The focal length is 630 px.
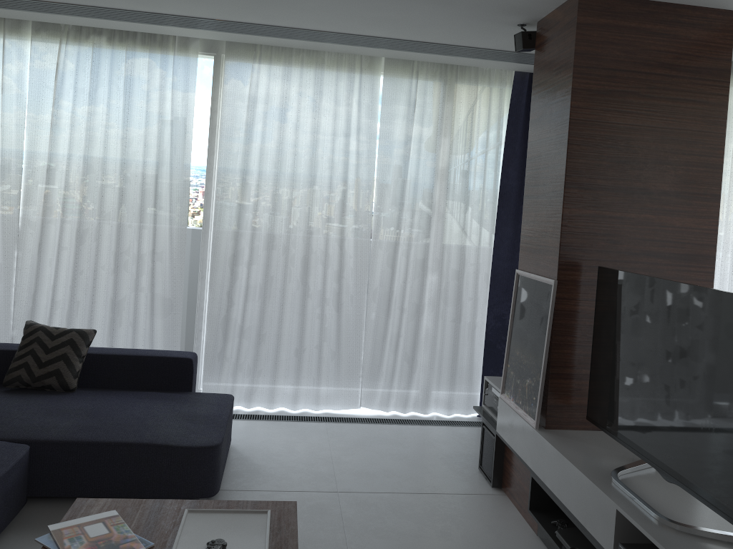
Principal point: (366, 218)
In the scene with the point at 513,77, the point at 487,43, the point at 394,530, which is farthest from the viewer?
the point at 513,77

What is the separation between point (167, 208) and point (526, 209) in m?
2.48

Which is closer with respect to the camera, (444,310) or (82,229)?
(82,229)

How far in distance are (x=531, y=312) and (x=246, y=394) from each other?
2235 millimetres

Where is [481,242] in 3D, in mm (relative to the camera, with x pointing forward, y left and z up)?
(4647, -844, -181)

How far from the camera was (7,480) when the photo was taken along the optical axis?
8.57ft

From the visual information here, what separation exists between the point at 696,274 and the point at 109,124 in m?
3.71

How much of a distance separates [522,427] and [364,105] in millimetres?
2455

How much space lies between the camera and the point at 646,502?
225cm

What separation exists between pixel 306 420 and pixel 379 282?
1.09 meters

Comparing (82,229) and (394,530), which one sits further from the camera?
(82,229)

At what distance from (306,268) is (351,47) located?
155 cm

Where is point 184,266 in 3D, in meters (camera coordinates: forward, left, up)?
(4.42, 1.27, -0.34)

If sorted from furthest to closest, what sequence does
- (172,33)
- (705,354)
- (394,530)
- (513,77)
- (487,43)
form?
1. (513,77)
2. (172,33)
3. (487,43)
4. (394,530)
5. (705,354)

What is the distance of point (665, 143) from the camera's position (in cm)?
300

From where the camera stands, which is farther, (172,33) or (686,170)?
(172,33)

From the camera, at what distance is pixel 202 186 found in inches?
179

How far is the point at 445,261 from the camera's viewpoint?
4.63 metres

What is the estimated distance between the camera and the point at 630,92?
2.97 meters

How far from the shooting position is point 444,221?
4.59m

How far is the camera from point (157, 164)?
171 inches

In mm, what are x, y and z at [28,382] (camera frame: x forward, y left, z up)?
(3503, 1870, -913)

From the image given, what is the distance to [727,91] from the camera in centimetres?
304
